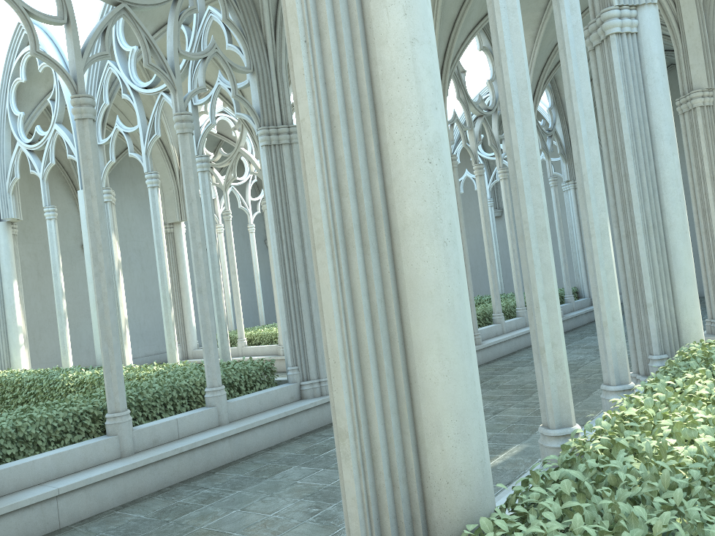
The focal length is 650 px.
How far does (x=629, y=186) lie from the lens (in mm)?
6054

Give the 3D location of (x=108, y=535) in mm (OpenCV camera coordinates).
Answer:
(-2037, 2190, 5322)

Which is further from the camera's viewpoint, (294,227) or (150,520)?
(294,227)

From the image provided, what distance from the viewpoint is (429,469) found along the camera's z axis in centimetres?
232

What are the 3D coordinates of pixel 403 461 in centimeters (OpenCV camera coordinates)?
(17, 70, 234)

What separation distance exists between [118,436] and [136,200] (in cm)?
1660

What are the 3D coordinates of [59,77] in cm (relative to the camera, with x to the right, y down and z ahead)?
(-550, -351, 1196)

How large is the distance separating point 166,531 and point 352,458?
143 inches

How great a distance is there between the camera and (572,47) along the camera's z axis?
193 inches

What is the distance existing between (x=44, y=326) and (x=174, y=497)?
14696 mm

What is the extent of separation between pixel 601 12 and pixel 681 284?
266 centimetres

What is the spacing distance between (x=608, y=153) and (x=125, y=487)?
5.70 m

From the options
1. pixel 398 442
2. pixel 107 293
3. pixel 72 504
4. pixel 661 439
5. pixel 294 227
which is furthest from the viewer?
pixel 294 227

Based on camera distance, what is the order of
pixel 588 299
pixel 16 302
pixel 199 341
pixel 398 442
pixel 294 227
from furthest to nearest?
pixel 199 341, pixel 588 299, pixel 16 302, pixel 294 227, pixel 398 442

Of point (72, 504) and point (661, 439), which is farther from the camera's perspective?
point (72, 504)

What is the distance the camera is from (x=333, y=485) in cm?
590

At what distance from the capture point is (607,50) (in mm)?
6151

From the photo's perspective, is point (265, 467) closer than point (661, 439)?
No

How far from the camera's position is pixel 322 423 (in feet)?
28.0

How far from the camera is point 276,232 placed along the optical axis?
28.8 ft

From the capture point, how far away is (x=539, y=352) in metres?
3.86

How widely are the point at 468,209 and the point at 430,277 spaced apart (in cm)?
2455

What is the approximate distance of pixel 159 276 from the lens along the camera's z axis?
1074 centimetres
